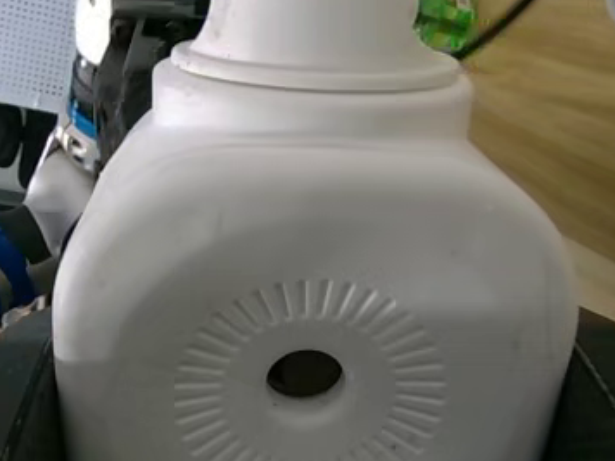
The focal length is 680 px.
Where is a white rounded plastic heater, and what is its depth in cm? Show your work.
Pixel: (317, 308)
Endpoints: (66, 254), (571, 281)
Size in the image = √((571 − 66)² + (281 − 254)²) = 506 px
Real size ≈ 5.4 cm
Depth = focal length × real size ÷ size in the image = 680 × 5.4 ÷ 506 = 7.3 cm
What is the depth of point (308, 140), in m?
0.069
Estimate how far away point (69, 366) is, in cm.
7.3
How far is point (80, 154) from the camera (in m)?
0.323
